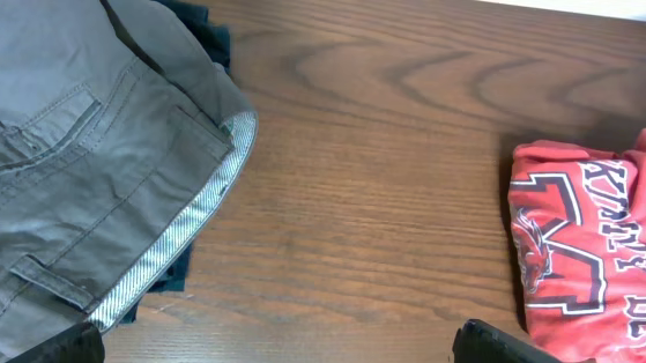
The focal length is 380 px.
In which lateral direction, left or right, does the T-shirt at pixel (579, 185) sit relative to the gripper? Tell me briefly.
Right, I think.

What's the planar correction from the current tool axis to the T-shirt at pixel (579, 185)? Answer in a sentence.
Move 10.2 inches right and 2.0 inches down.

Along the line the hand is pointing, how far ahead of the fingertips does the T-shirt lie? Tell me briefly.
8.9 inches forward.

